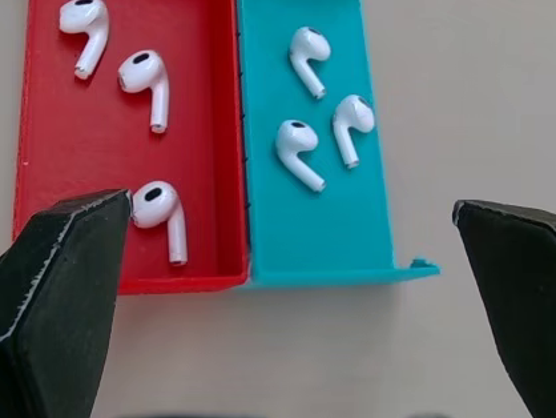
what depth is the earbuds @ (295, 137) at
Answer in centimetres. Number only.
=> 21.2
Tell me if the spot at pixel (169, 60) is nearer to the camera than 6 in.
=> no
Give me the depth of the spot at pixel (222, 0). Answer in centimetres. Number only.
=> 20.8
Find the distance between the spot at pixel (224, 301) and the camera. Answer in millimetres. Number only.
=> 197
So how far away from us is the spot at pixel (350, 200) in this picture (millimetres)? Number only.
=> 225
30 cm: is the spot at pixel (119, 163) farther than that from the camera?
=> no
